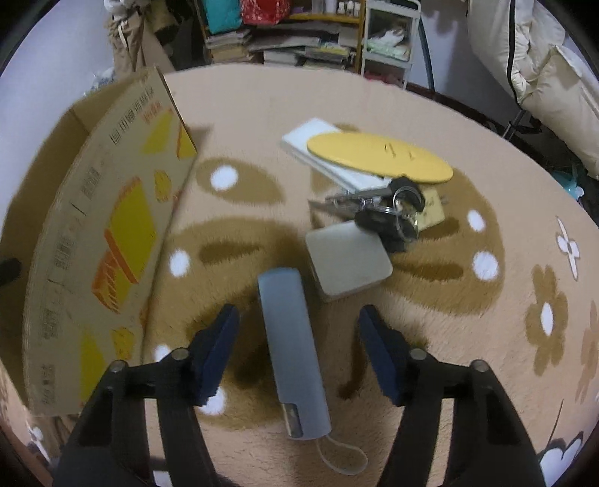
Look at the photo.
- From this vantage point, how far off is the grey-blue power bank at pixel (294, 348)? Reply in plain English.
- The grey-blue power bank at pixel (294, 348) sits about 12.5 cm away.
- In terms of distance to the camera, which is greater: the point at (161, 101) or the point at (129, 394)? Reply in plain English.
- It's the point at (161, 101).
- How far back from the lens is the point at (368, 413)? Reply in plain English.
- Approximately 12.2 cm.
- I need to know: is the point at (134, 348) over 20 cm from the camera? (Y/N)
- N
- How far back from the lens is the point at (300, 107)? Reply in plain English.
- I'd say 23.7 cm.
- What is the Euclidean distance between the point at (134, 348) and the grey-blue power bank at pixel (294, 348)? Reply in plain English.
- Somewhere around 12.6 cm.
- What depth does the camera see the point at (135, 226) at? Reply in plain English.
- 13.5 cm, roughly.
